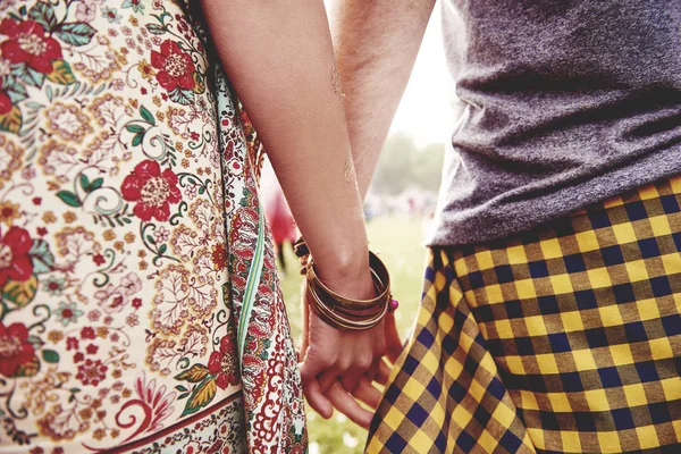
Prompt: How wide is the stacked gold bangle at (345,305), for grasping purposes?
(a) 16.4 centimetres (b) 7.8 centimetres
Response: (b)

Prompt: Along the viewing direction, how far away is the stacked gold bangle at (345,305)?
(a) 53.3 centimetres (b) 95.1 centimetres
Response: (a)

